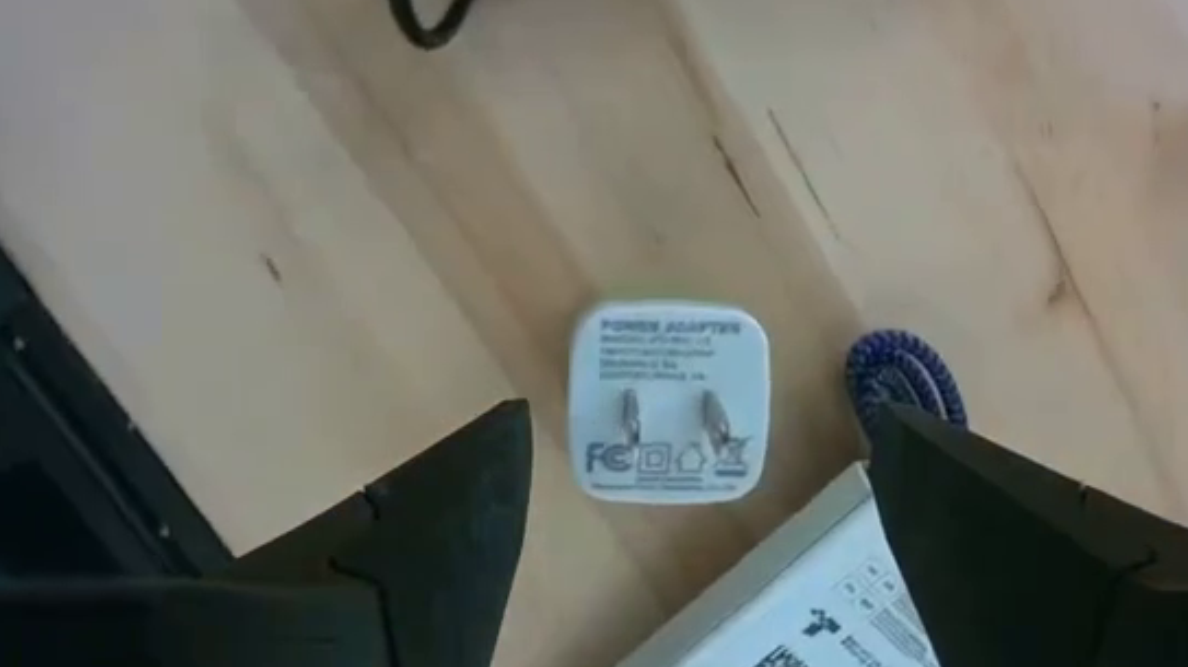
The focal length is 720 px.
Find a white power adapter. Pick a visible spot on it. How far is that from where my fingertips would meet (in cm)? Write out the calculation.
Where the fingertips would meet: at (718, 441), depth ~ 10.9 cm
White power adapter: at (670, 401), depth ~ 13.9 cm
Forward = object depth - fingertip depth = 13.9 - 10.9 = 3.0 cm
Right of the fingertips ~ -0.6 cm
Down from the fingertips ~ -0.3 cm
Straight-line distance = sqrt(forward**2 + right**2 + down**2) = sqrt(3.0**2 + (-0.6)**2 + (-0.3)**2) = 3.1 cm
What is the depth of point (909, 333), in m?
0.145
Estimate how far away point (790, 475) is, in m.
0.155
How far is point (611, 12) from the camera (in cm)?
14.1
